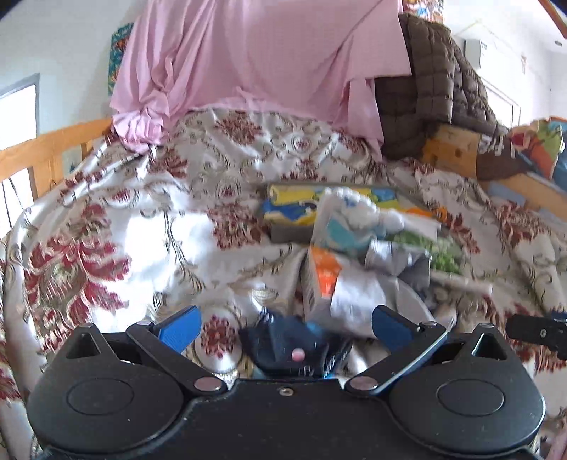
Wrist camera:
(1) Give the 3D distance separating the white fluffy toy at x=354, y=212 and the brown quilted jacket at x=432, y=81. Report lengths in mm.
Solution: about 734mm
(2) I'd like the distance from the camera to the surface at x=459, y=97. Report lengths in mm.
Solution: about 751mm
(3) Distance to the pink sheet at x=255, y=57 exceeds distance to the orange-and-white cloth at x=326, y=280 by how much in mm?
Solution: about 636mm
